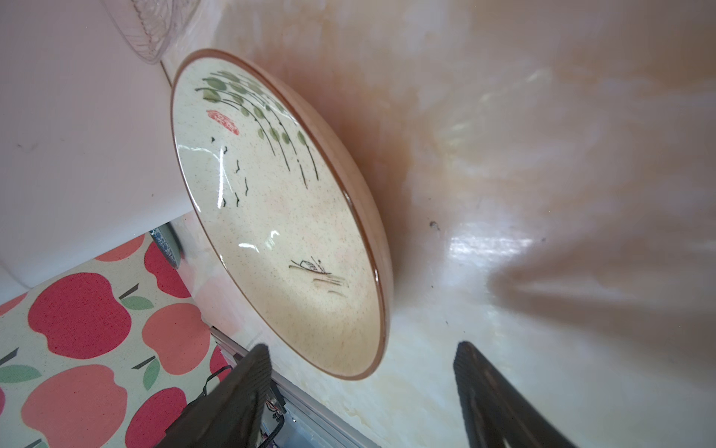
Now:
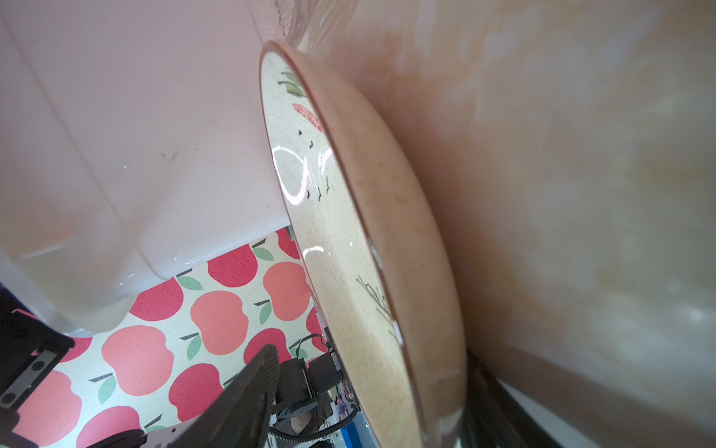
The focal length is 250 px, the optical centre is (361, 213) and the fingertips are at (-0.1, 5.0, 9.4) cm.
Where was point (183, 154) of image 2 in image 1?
[46, 145]
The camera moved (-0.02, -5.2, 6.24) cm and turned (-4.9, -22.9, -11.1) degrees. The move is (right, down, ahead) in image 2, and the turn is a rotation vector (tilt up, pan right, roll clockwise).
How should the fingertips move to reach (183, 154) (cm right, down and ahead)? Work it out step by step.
Match in image 1: (46, 145)
Lens distortion: small
Corrected for the turn = (46, 145) rotated by (4.9, 22.9, 11.1) degrees = (233, 109)
Shift in x = 233 − 183 = 50 px
Pixels from centre = 233 − 361 = -128 px
Depth = (focal length × move right − pixels from centre × move ahead) / shift = (250 × (-0.02) − (-128) × 6.24) / 50 = (-5 − (-798.72)) / 50 = 793.72 / 50 = 15.9 cm
Right of the camera ≈ -11.3 cm
Down from the camera ≈ -3.5 cm
Offset = (right, down, depth) − fingertips = (-11.3, -3.5, 15.9) − (-0.1, 5.0, 9.4) = (-11.2, -8.5, 6.5) cm
Is that point where the fingertips would close? no
